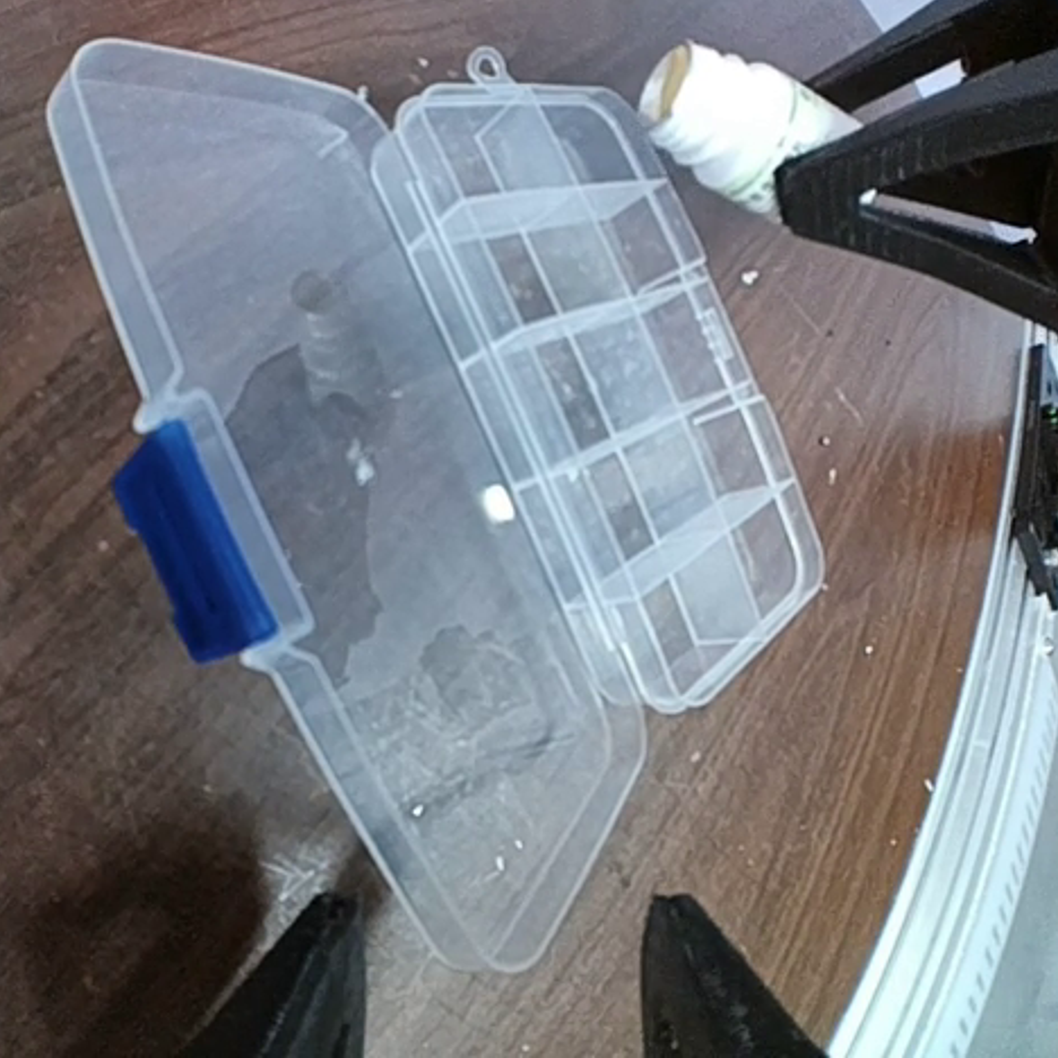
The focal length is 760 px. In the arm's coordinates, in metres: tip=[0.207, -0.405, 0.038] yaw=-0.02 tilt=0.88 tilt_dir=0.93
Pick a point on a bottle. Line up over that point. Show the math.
Bottle: at (731, 118)
Where the gripper would land: (407, 894)
Error right in the picture: about 0.033 m
Error up in the picture: about 0.137 m
Picture right, in the arm's axes = (cos(yaw), sin(yaw)) = (cos(-0.02), sin(-0.02)) = (1.000, -0.020)
Picture up, in the arm's axes = (-sin(yaw), cos(yaw)) = (0.020, 1.000)
Move = error right * picture right + error up * picture up = 0.033 * (1.000, -0.020) + 0.137 * (0.020, 1.000) = (0.036, 0.136) m
Target = tip + move = (0.207, -0.405) + (0.036, 0.136) = (0.243, -0.269) m
Distance to move = sqrt(0.036^2 + 0.136^2) = 0.141 m
Lined up before moving (within 0.02 m)? 0.141 >= 0.02, so no
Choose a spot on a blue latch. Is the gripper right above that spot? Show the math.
Blue latch: at (163, 491)
Where the gripper would land: (407, 894)
Error right in the picture: about -0.049 m
Error up in the picture: about 0.051 m
Picture right, in the arm's axes = (cos(yaw), sin(yaw)) = (cos(-0.02), sin(-0.02)) = (1.000, -0.020)
Picture up, in the arm's axes = (-sin(yaw), cos(yaw)) = (0.020, 1.000)
Move = error right * picture right + error up * picture up = -0.049 * (1.000, -0.020) + 0.051 * (0.020, 1.000) = (-0.048, 0.052) m
Target = tip + move = (0.207, -0.405) + (-0.048, 0.052) = (0.159, -0.353) m
Distance to move = sqrt((-0.048)^2 + 0.052^2) = 0.071 m
Lined up (within 0.02 m)? 0.071 >= 0.02, so no
